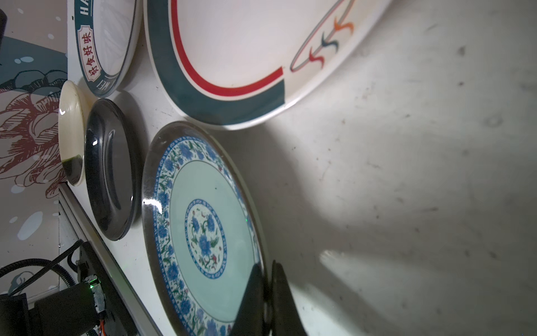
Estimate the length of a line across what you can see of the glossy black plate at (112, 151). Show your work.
Real size: about 14.3 cm
Edges: (110, 100), (115, 239)
Apparent size = sqrt((115 - 110)^2 + (239 - 100)^2) = 139 px
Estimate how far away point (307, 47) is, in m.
0.08
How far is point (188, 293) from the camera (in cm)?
15.0
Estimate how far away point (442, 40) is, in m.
0.06
